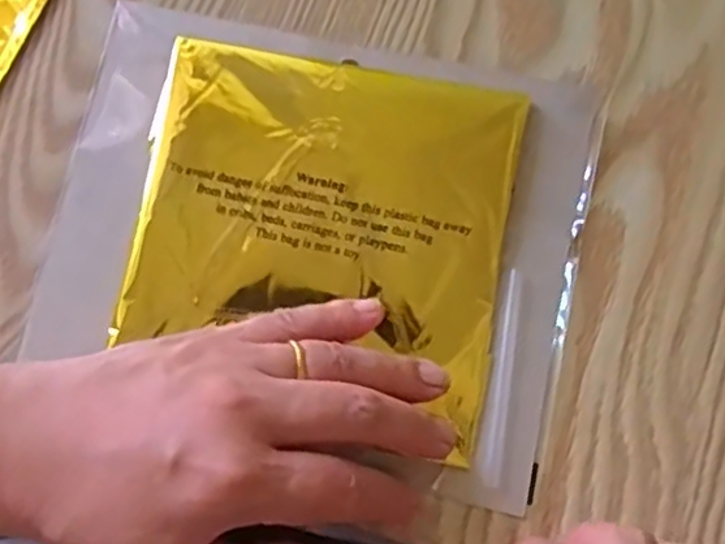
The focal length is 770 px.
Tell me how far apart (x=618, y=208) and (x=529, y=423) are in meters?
0.092

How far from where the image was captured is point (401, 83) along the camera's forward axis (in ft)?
1.021

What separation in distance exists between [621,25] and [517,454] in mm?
181

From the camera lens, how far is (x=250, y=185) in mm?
292

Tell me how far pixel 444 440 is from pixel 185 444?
0.098 metres

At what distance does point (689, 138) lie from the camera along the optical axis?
0.324 meters

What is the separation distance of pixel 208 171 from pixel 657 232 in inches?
6.86

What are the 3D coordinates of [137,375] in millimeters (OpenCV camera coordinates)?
(-71, 33, 236)

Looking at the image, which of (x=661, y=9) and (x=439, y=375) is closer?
(x=439, y=375)

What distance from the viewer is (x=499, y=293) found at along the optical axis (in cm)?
29.5

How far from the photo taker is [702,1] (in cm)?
34.1

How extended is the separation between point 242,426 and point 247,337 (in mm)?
41

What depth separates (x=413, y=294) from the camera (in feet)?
0.952

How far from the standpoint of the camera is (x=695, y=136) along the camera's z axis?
0.324m

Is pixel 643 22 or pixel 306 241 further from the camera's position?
pixel 643 22

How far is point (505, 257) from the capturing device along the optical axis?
29.8 centimetres

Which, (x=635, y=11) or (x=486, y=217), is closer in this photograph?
(x=486, y=217)

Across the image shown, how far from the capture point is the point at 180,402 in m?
0.227

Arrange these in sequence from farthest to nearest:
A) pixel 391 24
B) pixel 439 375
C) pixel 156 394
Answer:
pixel 391 24 > pixel 439 375 > pixel 156 394

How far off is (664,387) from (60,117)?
254mm

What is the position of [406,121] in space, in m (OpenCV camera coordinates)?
(0.016, -0.058, 0.304)

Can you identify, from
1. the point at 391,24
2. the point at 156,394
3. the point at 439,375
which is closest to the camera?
the point at 156,394

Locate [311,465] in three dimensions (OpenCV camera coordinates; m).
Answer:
(-0.016, 0.059, 0.232)
